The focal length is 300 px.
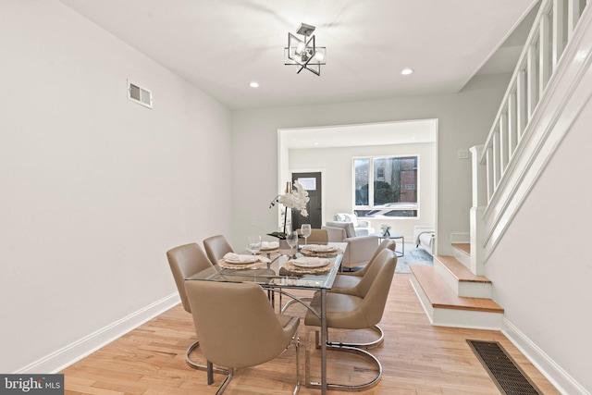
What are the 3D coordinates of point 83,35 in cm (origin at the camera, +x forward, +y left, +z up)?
(244, 172, 131)

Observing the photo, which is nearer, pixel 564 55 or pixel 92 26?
pixel 564 55

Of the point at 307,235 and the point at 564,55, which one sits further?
the point at 307,235

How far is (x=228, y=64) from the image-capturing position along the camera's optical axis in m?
3.29

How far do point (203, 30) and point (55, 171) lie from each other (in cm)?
164

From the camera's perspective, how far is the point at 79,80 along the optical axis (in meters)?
2.40

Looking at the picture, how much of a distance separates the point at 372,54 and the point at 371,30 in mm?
453

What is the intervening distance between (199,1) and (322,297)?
227 centimetres

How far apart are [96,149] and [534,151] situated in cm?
349

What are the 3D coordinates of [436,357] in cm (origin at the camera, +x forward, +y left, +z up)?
(229, -107, -122)

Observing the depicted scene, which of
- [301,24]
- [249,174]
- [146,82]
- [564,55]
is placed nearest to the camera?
[564,55]

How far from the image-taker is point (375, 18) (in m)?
2.46

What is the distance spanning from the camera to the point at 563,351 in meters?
1.90

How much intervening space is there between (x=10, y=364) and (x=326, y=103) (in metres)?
4.34

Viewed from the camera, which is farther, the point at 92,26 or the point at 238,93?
the point at 238,93

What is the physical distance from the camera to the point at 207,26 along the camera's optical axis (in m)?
2.56

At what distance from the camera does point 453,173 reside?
4203mm

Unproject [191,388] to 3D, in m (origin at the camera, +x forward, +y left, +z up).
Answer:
(1.97, 0.68, -1.24)

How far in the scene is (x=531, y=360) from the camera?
7.33 feet

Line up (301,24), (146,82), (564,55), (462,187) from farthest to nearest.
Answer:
(462,187) > (146,82) > (301,24) > (564,55)

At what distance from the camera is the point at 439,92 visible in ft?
13.7

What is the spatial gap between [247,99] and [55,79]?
2543 mm

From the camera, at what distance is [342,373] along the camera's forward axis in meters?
2.08
